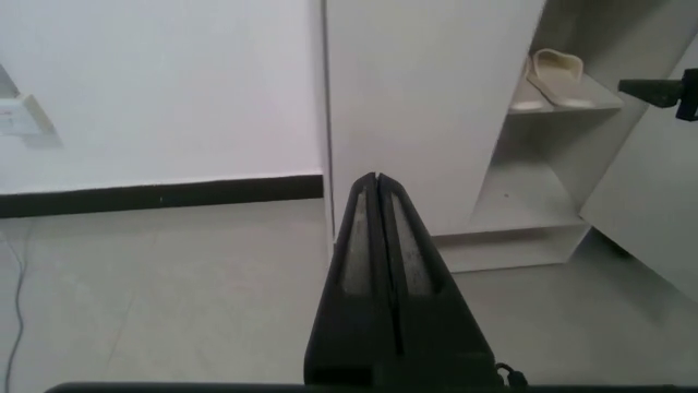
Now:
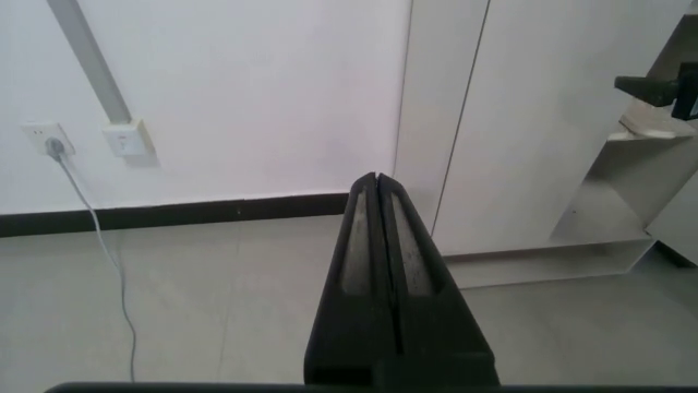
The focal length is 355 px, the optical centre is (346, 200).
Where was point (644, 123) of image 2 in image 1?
[563, 93]
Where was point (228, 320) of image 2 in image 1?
[128, 311]
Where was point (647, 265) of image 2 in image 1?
[587, 254]
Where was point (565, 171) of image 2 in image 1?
[467, 143]
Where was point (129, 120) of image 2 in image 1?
[16, 94]
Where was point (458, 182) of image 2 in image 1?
[342, 154]
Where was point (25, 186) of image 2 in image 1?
out of view
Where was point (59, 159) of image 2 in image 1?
out of view
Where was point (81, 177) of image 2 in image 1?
out of view
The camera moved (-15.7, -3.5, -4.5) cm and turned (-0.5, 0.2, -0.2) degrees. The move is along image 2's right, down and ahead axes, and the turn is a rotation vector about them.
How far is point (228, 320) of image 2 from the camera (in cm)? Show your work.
In image 1: (128, 311)
Lens distortion: small
Without the rotation = (128, 311) rotated by (0.5, -0.2, 0.2) degrees = (126, 307)
Disparity in x = 126 - 228 = -102 px
Pixels from centre = 126 - 346 = -220 px
Depth = (focal length · move right - pixels from centre · move ahead) / disparity = (355 · (-15.7) - (-220) · (-4.5)) / (-102) = (-5573.5 - 990) / (-102) = -6563.5 / (-102) = 64.3 cm
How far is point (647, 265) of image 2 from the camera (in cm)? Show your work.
In image 1: (587, 254)
Lens distortion: too large to triangulate
Depth by eye ≈ 73.4 cm
